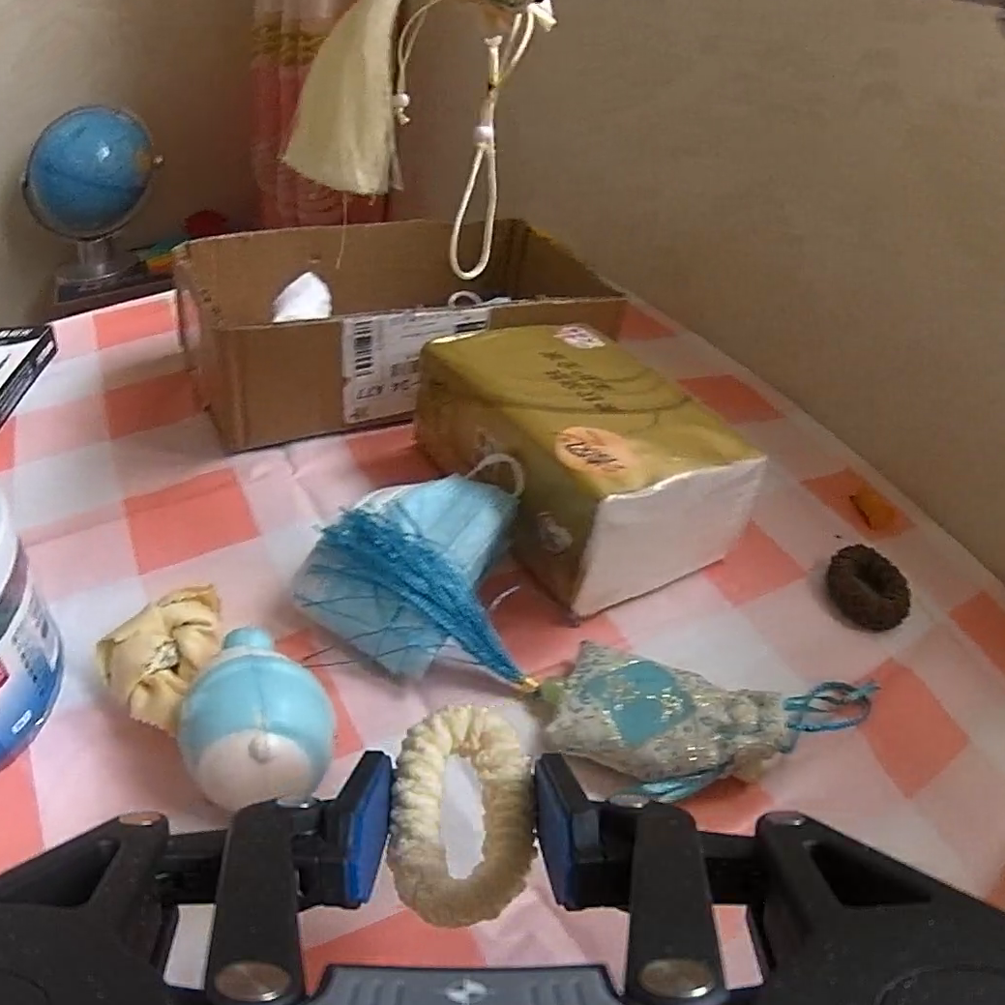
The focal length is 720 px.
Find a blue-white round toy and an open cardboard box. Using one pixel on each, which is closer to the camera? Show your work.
Blue-white round toy: pixel (254, 722), depth ~ 18.2 cm
Open cardboard box: pixel (300, 374), depth ~ 31.5 cm
Depths: 18.2 < 31.5
Closer to the camera: blue-white round toy
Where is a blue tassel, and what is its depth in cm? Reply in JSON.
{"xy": [415, 586], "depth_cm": 24.4}
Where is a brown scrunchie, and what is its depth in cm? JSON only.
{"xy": [869, 586], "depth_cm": 30.4}
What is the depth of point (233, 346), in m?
0.288
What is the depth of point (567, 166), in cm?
56.7
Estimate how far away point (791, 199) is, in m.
0.391
